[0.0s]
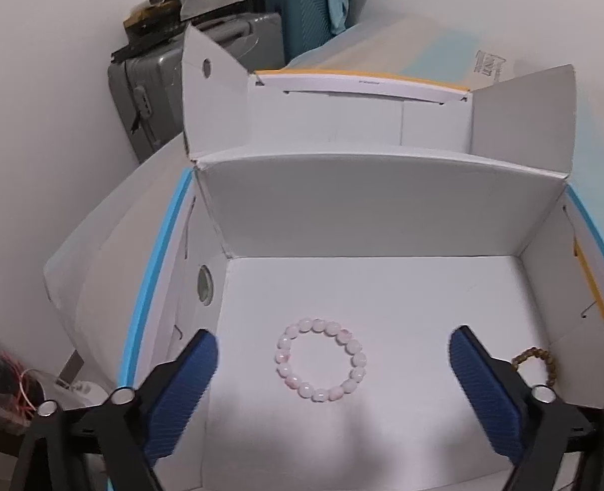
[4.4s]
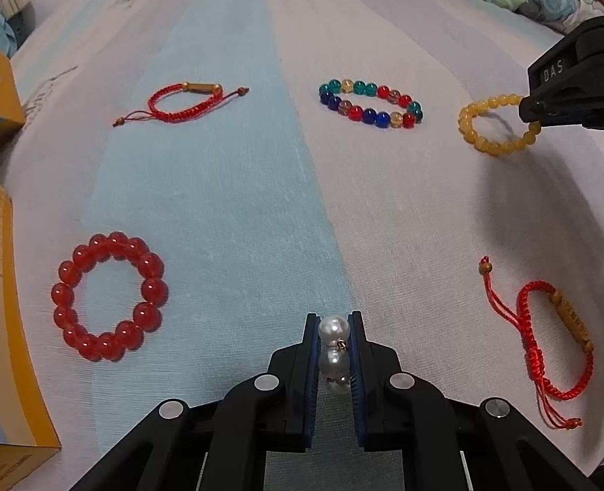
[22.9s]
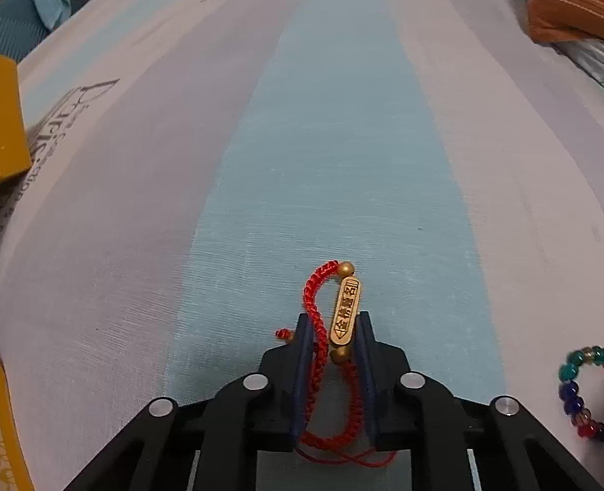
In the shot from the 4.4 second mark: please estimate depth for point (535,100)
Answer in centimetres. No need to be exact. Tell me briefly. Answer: Point (535,100) sits about 13 cm away.
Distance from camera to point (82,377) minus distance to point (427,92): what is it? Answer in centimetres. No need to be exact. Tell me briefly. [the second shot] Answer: Something like -9 cm.
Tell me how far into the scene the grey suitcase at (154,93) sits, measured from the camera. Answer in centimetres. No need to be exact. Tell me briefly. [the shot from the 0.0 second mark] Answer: It's 53 cm away.
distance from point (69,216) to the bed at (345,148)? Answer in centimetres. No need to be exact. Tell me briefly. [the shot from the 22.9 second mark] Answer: My estimate is 19 cm.
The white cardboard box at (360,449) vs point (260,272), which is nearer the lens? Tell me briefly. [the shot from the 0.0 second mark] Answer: The closer one is the white cardboard box at (360,449).
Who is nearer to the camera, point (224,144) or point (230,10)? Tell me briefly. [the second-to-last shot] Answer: Should be point (224,144).
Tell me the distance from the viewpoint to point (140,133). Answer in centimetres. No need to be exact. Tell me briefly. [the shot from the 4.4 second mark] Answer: Its depth is about 20 cm.
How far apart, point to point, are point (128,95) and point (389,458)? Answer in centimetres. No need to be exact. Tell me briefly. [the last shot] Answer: Somewhere around 34 cm.
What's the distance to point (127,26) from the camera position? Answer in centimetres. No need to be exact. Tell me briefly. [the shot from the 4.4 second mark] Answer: Estimated at 40 cm.
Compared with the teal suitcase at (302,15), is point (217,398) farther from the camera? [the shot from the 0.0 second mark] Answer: no
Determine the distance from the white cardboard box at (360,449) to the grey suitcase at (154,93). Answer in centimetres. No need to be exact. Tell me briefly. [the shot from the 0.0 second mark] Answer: Close to 68 cm.
